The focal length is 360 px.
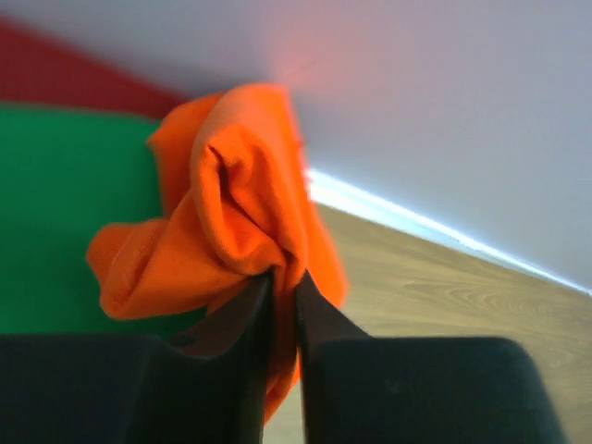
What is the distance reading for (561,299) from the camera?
722 millimetres

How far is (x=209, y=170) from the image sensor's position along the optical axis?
12.1 cm

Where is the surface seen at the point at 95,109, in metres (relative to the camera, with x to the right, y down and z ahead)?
(-0.140, -0.081, 0.248)

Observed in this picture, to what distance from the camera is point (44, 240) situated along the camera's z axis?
19.3 cm

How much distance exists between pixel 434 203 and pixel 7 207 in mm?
417

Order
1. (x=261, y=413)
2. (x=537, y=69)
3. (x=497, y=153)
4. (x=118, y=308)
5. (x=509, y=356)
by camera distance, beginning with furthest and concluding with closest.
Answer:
(x=497, y=153) > (x=537, y=69) > (x=118, y=308) > (x=261, y=413) > (x=509, y=356)

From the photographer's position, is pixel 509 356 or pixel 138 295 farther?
pixel 138 295

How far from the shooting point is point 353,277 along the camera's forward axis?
1.342 feet

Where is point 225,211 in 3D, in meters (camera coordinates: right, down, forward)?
(-0.026, -0.005, 0.127)

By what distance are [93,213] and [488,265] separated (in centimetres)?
57.3

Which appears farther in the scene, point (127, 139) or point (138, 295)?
point (127, 139)

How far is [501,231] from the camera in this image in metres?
0.520

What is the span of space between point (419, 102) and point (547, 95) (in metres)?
0.083

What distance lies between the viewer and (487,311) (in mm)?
558

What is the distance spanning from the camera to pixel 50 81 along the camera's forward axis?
0.233 metres

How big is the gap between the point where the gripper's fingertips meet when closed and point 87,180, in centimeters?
13.9

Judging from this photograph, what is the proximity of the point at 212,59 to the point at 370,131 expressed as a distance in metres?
0.144

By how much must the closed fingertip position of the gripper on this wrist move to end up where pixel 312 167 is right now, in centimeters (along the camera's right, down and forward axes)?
(2.1, -8.3, 24.9)

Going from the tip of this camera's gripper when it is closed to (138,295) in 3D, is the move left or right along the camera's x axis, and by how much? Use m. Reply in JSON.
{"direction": "left", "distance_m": 0.051}

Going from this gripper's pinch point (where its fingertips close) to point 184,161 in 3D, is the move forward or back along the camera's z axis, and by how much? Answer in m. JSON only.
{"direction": "forward", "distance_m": 0.077}

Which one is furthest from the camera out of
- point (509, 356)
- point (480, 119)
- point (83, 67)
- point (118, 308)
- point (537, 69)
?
point (480, 119)

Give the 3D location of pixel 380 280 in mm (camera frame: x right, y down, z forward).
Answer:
(98, 65, 433)

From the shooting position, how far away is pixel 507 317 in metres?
0.588

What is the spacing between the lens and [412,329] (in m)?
0.449

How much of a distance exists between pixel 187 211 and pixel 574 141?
0.312 m

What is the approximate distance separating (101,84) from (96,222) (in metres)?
0.111
